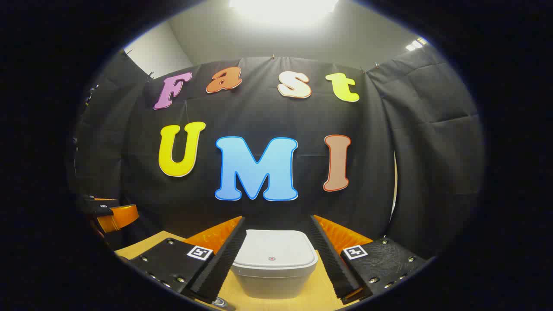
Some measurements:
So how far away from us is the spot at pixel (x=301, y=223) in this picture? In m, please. 0.560 m
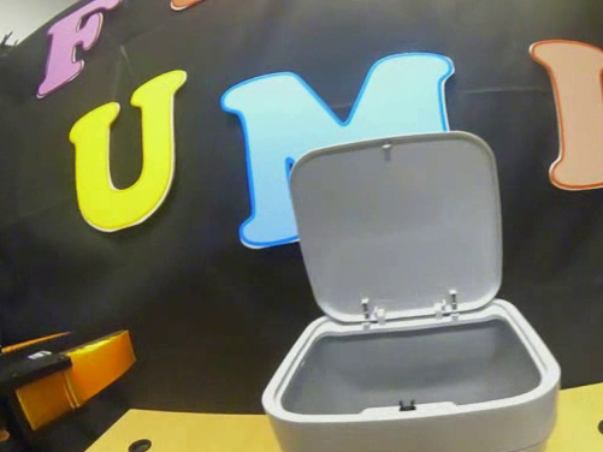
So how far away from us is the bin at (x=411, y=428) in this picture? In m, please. 0.174 m
